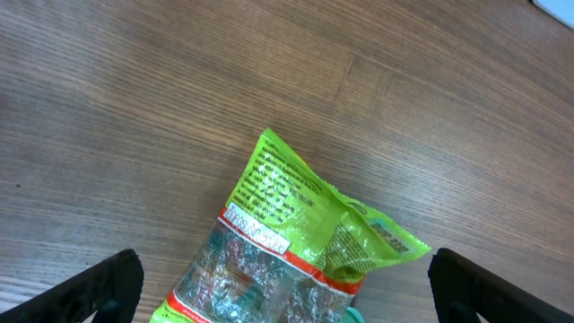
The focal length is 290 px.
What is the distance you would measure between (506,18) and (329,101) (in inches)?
7.08

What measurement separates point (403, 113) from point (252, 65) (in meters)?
0.129

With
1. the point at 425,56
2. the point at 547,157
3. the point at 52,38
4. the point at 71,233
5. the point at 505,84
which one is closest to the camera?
the point at 52,38

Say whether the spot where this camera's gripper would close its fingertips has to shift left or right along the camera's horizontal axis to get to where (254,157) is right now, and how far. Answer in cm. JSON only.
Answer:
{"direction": "left", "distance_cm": 2.2}

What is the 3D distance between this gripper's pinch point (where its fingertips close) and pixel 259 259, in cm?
10.6

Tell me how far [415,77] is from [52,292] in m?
0.255

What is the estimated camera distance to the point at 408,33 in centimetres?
22.9

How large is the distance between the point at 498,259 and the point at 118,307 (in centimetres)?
35.9

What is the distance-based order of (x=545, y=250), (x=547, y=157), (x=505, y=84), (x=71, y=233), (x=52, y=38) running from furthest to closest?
1. (x=545, y=250)
2. (x=547, y=157)
3. (x=505, y=84)
4. (x=71, y=233)
5. (x=52, y=38)

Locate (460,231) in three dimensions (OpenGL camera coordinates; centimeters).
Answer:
(17.0, -6.8, -28.4)

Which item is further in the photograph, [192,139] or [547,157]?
[547,157]

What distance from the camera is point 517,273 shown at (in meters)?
0.319

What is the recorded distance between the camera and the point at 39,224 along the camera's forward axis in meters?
0.185

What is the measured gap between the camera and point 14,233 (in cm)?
18.2

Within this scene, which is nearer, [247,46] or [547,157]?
[247,46]

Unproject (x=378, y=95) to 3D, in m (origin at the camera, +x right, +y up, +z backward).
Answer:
(0.072, 0.053, -0.232)

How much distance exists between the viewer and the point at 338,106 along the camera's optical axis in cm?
22.5

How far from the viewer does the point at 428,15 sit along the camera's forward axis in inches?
9.08

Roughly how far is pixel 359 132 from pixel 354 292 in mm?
122

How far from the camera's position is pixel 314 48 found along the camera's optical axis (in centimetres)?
21.1

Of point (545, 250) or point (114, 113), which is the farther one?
point (545, 250)

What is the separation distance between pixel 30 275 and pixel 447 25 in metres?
0.357

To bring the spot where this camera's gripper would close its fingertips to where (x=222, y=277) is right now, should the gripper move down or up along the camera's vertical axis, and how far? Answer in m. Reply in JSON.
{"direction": "down", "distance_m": 0.045}

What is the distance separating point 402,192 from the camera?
0.841ft

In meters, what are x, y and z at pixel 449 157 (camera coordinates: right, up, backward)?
(0.148, 0.004, -0.263)

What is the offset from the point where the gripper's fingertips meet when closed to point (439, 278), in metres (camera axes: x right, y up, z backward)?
(0.049, -0.003, 0.004)

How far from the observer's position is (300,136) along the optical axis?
221 millimetres
